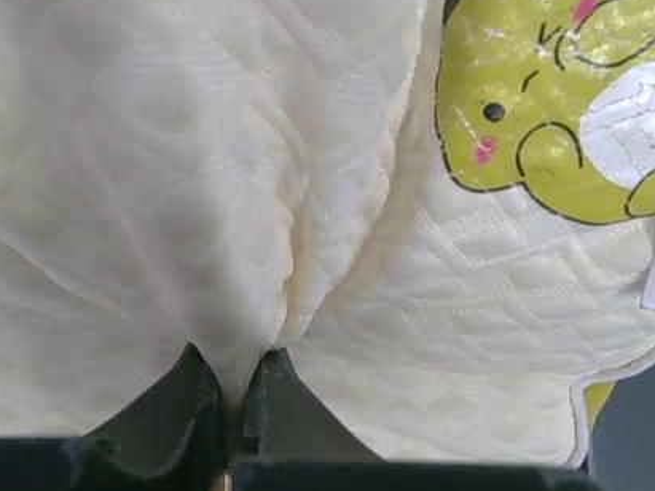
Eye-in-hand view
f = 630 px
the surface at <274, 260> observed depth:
0.117 meters
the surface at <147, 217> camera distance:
0.112 meters
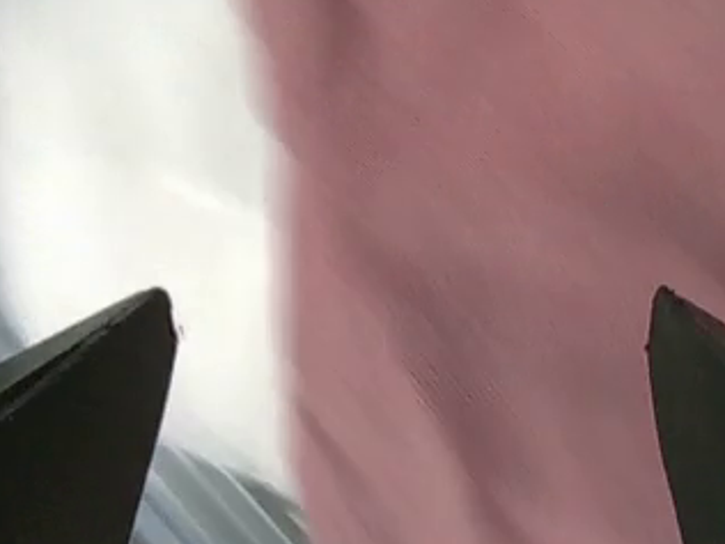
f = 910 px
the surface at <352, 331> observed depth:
0.256 meters
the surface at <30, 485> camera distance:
0.106 meters
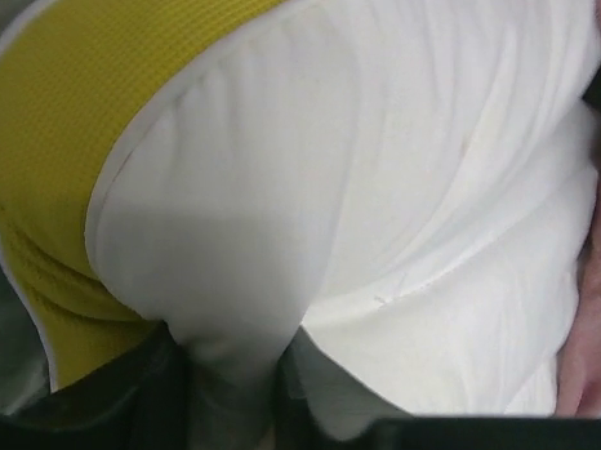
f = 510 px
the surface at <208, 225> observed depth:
0.103 meters
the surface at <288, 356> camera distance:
0.102 meters
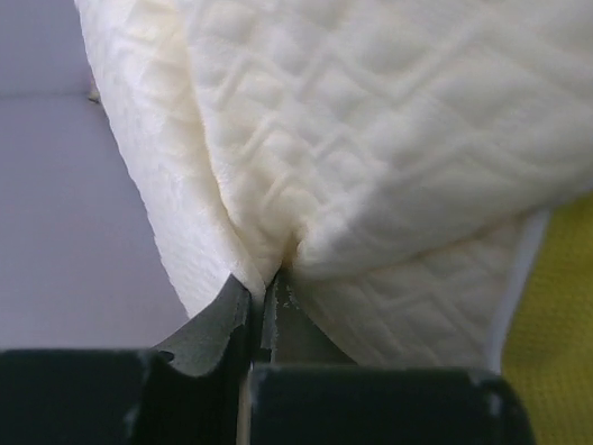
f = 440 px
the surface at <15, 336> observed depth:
0.349 meters
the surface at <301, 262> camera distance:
0.126 meters
